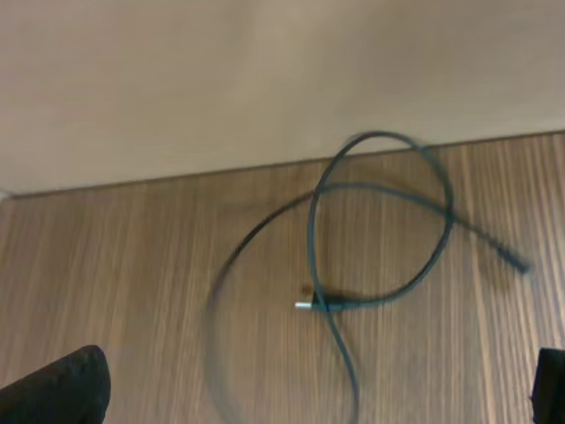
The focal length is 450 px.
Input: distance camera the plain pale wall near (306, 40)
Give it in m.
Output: 0.255 m.
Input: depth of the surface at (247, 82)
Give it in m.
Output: 0.298 m.
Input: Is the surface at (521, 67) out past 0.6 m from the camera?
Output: No.
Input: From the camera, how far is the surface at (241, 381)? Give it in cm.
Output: 37.4 cm.
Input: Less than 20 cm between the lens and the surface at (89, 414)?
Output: Yes.
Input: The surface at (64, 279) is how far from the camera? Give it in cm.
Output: 48.3 cm.
